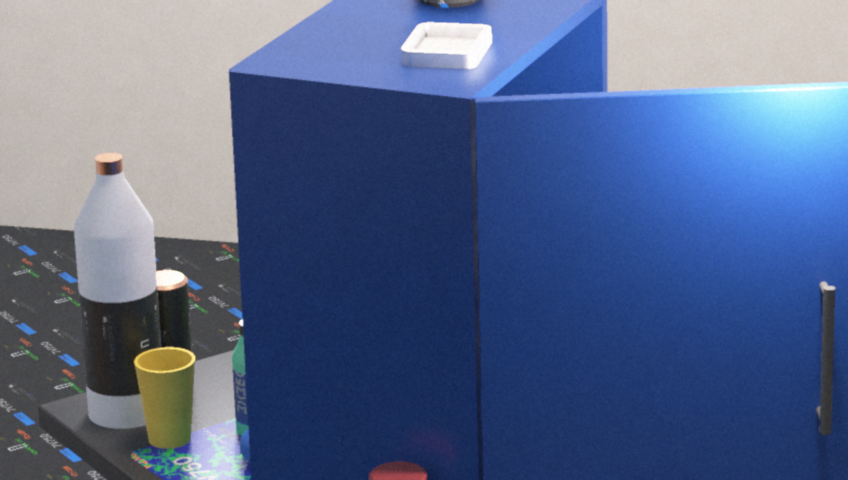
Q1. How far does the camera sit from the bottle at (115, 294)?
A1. 10.4 ft

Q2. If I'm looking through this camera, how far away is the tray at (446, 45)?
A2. 9.1 ft

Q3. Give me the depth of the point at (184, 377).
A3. 10.3 ft

